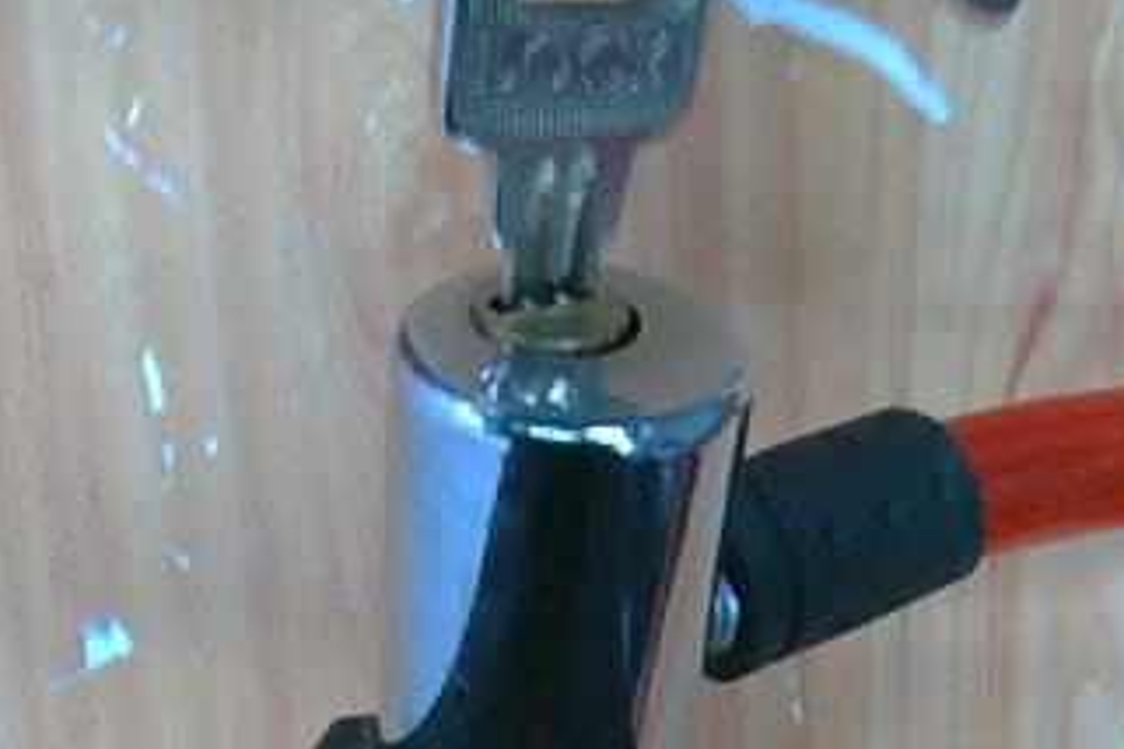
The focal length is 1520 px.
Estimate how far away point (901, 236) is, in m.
0.181
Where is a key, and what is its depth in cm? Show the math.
Location: (562, 75)
Endpoints: (439, 76), (689, 104)
Apparent span = sqrt((689 - 439)^2 + (104 - 76)^2) = 252 px
Real span ≈ 1.6 cm
Depth = focal length * real span / apparent span = 1520 * 1.6 / 252 = 9.7 cm
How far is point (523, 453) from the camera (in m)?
0.096
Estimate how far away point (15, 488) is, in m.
0.234
